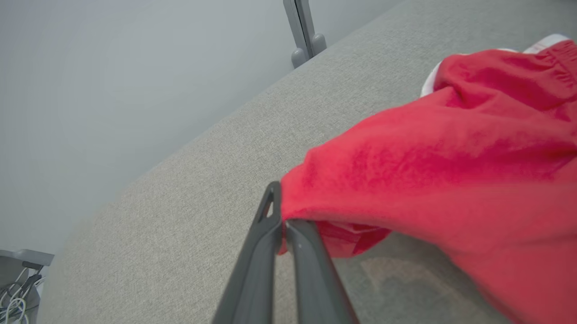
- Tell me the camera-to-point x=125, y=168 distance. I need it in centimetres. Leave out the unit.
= 56.6
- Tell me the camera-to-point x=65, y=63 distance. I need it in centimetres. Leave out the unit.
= 37.7
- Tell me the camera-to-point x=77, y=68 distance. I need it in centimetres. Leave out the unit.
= 39.0
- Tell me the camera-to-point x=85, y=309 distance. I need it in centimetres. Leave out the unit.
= 23.3
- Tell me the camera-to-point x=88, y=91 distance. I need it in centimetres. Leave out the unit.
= 42.2
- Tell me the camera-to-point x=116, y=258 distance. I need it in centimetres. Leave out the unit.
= 25.2
